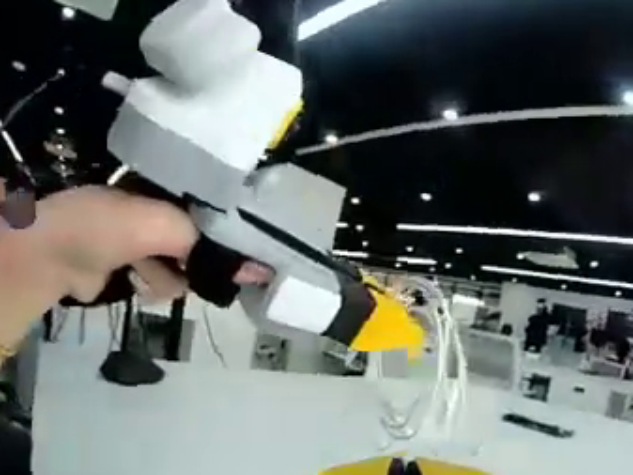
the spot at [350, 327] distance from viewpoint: 0.19 m
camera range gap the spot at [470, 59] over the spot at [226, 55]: 2.41 m
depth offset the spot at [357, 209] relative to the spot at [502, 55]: 3.47 m
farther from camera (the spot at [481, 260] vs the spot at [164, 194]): The spot at [481, 260]
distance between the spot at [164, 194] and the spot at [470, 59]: 2.95 m
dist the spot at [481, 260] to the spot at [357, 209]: 1.98 m
